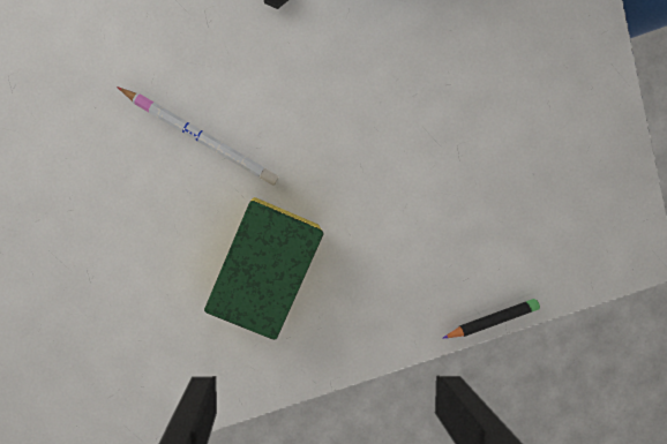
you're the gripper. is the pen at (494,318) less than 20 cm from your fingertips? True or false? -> False
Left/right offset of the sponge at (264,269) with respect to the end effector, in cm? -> It comes to 2.7 cm to the left.
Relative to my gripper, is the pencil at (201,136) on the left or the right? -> Confirmed: left.
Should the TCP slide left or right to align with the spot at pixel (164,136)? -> The answer is left.
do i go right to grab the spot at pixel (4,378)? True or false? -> False
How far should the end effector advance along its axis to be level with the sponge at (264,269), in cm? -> About 22.4 cm, forward only.
